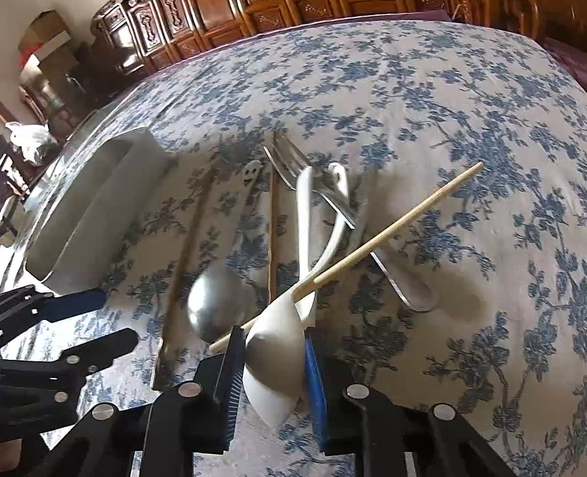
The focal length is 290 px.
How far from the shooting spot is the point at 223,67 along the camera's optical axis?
0.49m

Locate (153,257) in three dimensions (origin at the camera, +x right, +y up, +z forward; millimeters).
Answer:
(-121, -15, 227)

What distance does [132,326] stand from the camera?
0.626 feet

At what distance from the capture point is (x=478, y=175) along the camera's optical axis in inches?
6.94

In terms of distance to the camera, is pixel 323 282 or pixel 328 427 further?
pixel 323 282

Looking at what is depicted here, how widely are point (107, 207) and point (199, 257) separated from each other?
122mm

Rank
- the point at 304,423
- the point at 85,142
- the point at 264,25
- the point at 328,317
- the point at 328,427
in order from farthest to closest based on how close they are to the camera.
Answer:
the point at 264,25 > the point at 85,142 > the point at 328,317 > the point at 304,423 > the point at 328,427

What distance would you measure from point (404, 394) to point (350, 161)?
0.17 metres

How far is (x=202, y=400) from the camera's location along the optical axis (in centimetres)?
6.7

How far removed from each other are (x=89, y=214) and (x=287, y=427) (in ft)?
0.80

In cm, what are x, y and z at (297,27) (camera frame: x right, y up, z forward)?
(3.2, 85.6, 92.8)

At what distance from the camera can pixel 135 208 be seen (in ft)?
0.89

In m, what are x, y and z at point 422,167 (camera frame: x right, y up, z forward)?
(0.097, 0.055, 0.195)

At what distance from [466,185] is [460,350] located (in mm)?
115

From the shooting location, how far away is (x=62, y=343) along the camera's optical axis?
0.679 ft

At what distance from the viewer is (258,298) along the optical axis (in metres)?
0.17

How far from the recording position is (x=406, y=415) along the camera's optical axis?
0.07 m

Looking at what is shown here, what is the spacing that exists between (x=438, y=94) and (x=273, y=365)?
0.29 metres

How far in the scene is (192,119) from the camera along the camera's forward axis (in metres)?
0.37

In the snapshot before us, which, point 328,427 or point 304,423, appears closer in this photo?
point 328,427

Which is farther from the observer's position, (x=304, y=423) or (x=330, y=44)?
(x=330, y=44)

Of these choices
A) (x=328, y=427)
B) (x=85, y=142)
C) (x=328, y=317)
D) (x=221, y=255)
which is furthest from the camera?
(x=85, y=142)

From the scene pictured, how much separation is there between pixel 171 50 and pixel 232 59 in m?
1.13
